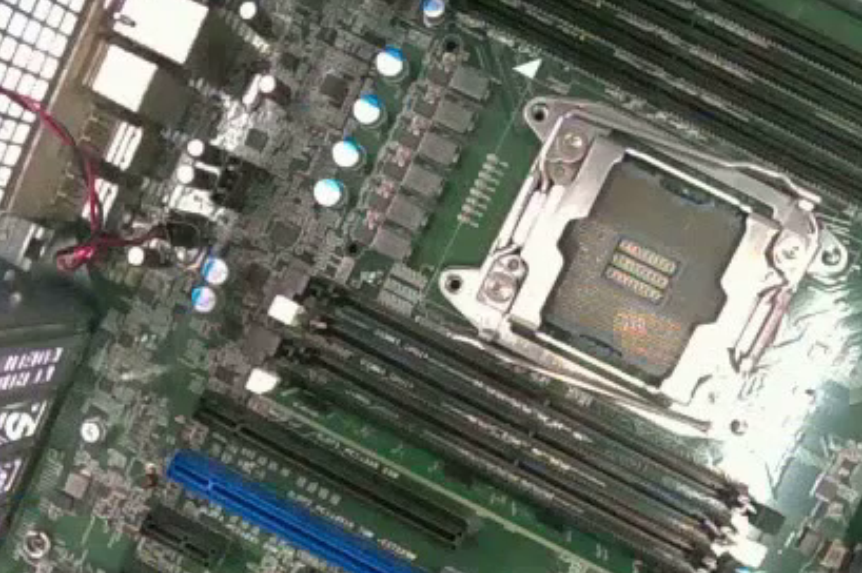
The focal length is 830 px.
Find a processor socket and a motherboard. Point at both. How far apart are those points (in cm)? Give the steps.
Processor socket: pixel (639, 274), depth ≈ 29.9 cm
Motherboard: pixel (578, 268), depth ≈ 30.0 cm
Gap across the image ≈ 2.2 cm
Depth gap = 30.0 - 29.9 = 0.1 cm
Total distance = sqrt(gap across the image^2 + depth gap^2) = sqrt(2.2^2 + 0.1^2) = 2.2 cm
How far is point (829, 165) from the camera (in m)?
0.293
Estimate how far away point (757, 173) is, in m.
0.296
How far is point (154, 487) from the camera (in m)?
0.323
